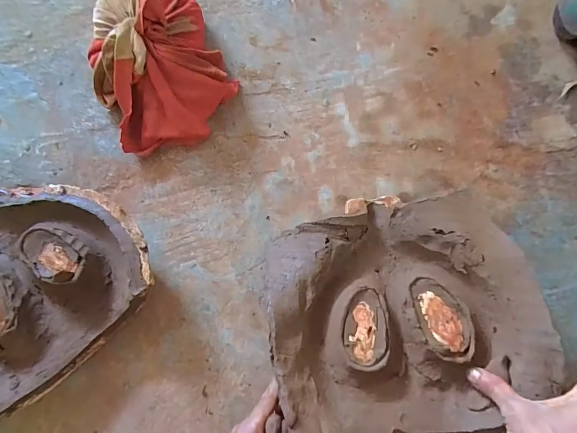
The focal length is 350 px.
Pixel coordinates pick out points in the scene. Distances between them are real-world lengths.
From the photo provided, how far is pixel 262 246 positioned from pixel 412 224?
195mm

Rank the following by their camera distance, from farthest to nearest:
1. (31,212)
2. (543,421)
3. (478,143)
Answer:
(478,143)
(31,212)
(543,421)

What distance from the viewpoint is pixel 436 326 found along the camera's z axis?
424 mm

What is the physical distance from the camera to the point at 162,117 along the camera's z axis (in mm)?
489

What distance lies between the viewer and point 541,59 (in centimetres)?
58.9

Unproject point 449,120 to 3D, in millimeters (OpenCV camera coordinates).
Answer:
(240, -144, 557)

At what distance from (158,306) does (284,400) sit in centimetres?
20.3

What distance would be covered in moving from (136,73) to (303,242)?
1.033 ft

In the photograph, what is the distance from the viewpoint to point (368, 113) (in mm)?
546

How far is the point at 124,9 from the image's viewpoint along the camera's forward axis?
477mm

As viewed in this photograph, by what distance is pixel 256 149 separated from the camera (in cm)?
52.3

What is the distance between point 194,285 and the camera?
0.47 meters

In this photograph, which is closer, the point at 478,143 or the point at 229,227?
the point at 229,227

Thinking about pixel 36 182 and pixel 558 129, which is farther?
pixel 558 129

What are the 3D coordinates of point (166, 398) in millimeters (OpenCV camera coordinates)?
(-154, 230, 435)

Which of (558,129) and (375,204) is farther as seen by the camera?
(558,129)

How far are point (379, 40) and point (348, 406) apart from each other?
0.53 m

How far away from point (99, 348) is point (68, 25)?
48.8cm

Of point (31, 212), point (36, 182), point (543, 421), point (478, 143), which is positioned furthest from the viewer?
point (478, 143)

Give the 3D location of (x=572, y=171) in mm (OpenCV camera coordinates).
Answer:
(407, -64, 547)

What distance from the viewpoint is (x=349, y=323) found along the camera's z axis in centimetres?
42.1

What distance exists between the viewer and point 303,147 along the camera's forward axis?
0.53 metres

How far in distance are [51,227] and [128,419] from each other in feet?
0.84
